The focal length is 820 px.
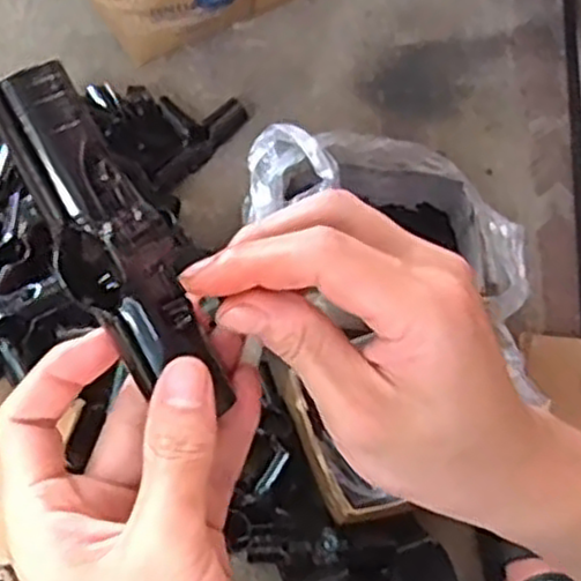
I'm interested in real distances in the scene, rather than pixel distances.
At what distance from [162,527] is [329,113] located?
77.0cm

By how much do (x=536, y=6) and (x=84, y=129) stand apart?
0.938 meters

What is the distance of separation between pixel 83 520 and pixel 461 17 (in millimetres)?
932

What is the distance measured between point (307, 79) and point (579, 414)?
0.486 metres

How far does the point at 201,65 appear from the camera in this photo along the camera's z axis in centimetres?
98.5

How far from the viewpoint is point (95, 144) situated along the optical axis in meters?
0.271

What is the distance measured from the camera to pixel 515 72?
1006 mm

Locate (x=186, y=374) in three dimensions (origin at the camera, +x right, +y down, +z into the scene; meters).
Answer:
(-0.034, 0.027, 0.266)

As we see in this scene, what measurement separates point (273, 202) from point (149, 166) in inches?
7.25

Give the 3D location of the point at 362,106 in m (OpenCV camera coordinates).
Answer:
(0.084, -0.216, 0.967)

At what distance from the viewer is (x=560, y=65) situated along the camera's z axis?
100.3 centimetres

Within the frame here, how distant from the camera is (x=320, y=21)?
1.022 meters

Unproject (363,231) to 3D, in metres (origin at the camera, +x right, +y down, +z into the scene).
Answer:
(0.025, -0.020, 0.281)

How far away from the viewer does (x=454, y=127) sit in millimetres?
974

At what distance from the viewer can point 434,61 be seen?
1011mm

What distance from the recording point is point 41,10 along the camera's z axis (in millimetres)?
995

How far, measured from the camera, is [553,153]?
0.964m
